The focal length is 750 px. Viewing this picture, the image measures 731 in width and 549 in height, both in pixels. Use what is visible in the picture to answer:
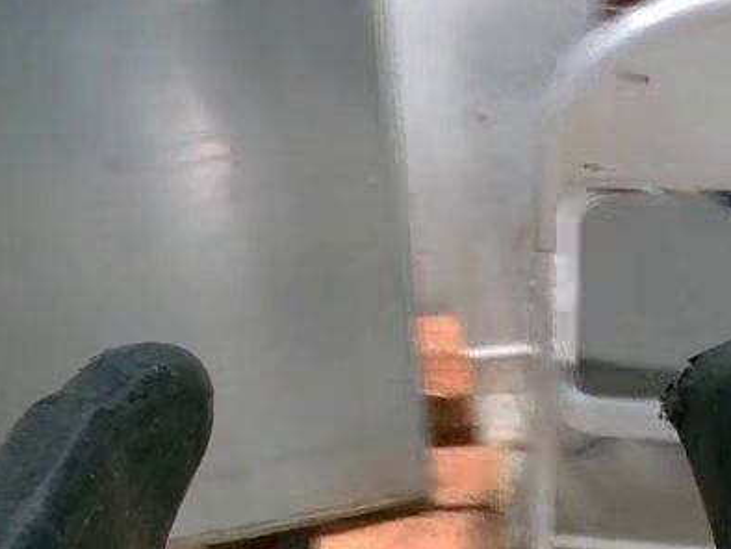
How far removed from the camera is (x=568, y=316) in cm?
71.9

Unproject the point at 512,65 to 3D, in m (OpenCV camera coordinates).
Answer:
(0.187, -0.263, 0.961)

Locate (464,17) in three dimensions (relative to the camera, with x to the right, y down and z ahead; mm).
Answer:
(121, -313, 933)

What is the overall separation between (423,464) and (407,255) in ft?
0.857

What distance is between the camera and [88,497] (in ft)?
0.218

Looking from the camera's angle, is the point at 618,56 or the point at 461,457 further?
the point at 461,457

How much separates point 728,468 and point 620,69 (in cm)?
42.0

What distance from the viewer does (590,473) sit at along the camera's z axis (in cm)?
89.7

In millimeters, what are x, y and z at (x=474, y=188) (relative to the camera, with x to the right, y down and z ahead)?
(150, -118, 1043)

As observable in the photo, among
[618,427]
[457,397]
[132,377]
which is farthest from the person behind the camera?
[457,397]

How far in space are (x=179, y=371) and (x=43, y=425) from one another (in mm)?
21

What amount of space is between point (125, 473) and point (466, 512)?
776 millimetres

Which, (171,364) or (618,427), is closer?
(171,364)

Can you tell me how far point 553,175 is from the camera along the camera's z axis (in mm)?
553

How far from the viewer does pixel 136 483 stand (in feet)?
0.256

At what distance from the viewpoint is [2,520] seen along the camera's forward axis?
0.198 feet

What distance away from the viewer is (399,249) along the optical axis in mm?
624

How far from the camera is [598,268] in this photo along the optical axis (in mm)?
790

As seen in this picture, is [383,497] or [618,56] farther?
[383,497]

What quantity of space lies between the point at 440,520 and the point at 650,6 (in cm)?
56.1

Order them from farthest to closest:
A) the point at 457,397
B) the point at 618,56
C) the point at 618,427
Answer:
the point at 457,397, the point at 618,427, the point at 618,56

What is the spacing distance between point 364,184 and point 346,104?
6.4 centimetres

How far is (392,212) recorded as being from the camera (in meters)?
0.606
